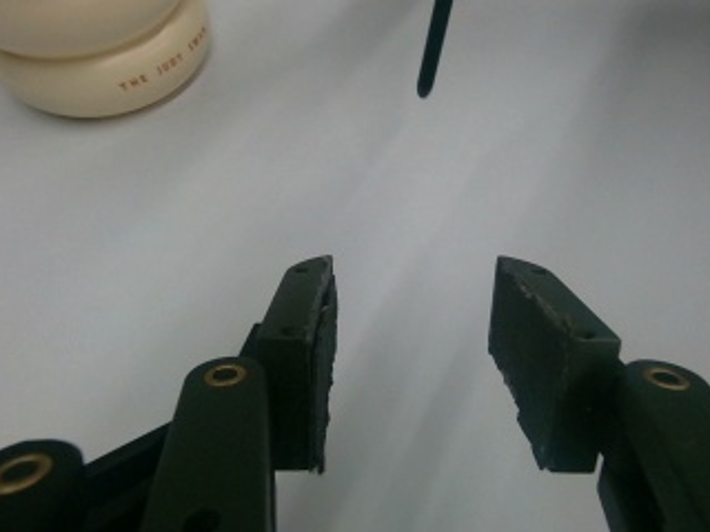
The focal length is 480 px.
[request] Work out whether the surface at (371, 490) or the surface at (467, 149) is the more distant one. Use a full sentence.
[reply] Comparing the surface at (371, 490) with the surface at (467, 149), the object at greater depth is the surface at (467, 149).
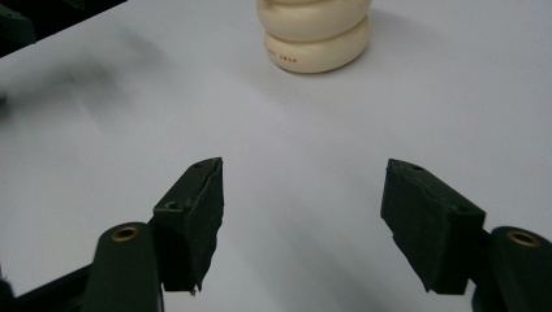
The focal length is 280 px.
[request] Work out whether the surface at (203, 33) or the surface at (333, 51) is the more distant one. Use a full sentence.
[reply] Comparing the surface at (203, 33) with the surface at (333, 51), the object at greater depth is the surface at (203, 33).
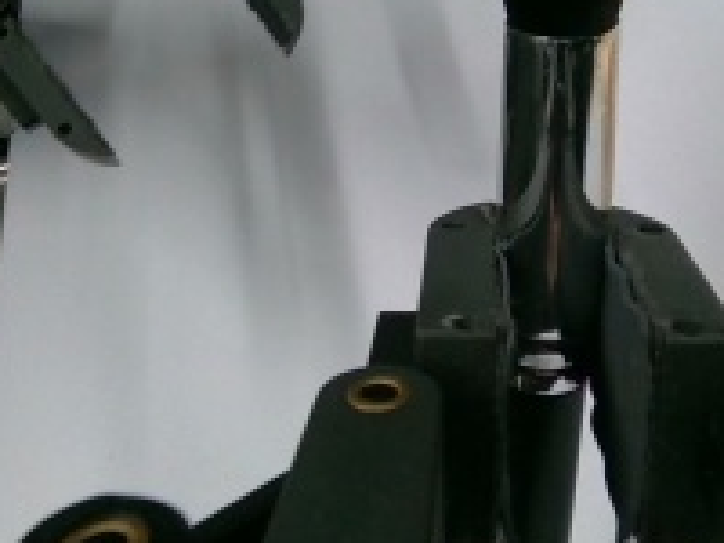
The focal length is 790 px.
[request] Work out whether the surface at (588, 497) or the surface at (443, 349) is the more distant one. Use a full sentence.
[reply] Comparing the surface at (588, 497) with the surface at (443, 349), the object at greater depth is the surface at (588, 497).
